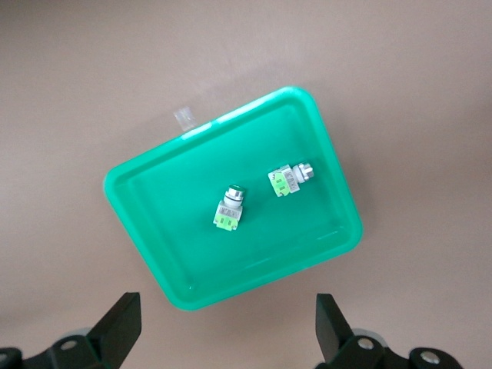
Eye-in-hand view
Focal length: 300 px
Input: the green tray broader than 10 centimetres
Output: yes
